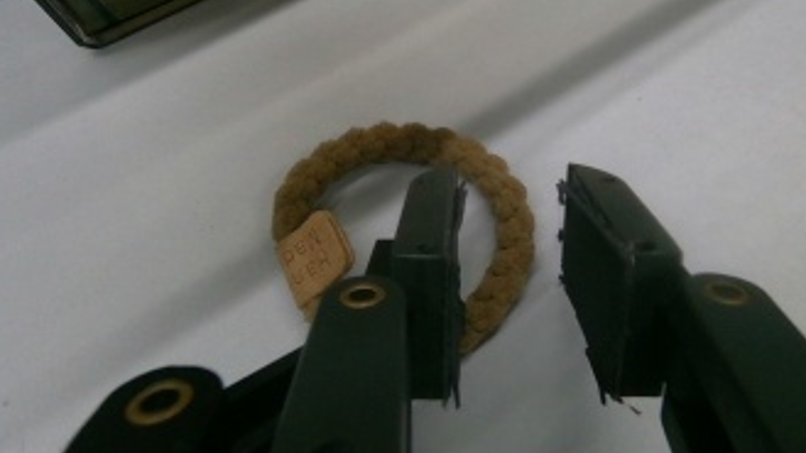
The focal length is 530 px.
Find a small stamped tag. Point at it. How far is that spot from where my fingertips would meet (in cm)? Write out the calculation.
Where the fingertips would meet: at (503, 216), depth ≈ 11.4 cm
Small stamped tag: at (314, 253), depth ≈ 10.8 cm
Ahead = object depth - fingertip depth = 10.8 - 11.4 = -0.6 cm
Right of the fingertips ≈ -3.9 cm
Down from the fingertips ≈ 0.7 cm
Total distance = √(ahead² + right² + down²) = √((-0.6)² + (-3.9)² + 0.7²) = 4.0 cm
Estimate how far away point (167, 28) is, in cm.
14.7
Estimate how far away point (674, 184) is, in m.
0.129
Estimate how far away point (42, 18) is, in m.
0.148
